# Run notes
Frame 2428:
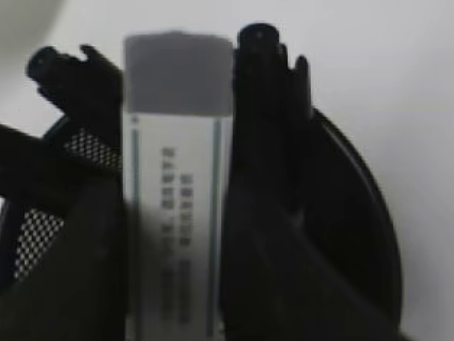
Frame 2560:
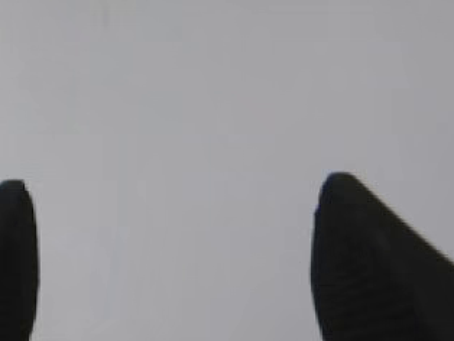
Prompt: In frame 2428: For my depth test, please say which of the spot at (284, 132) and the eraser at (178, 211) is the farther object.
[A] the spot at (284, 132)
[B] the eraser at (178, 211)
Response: A

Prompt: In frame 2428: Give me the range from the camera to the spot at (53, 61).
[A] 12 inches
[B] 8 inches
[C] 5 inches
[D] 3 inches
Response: C

